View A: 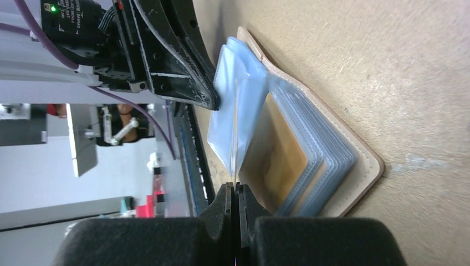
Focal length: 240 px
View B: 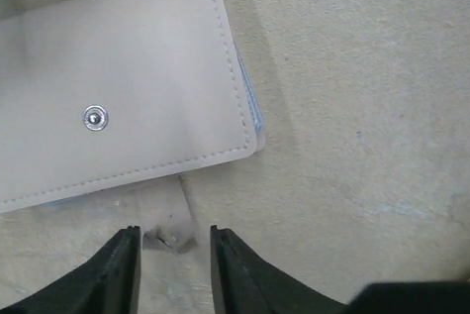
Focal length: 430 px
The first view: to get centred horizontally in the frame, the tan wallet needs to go left.
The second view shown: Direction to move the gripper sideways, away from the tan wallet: right.
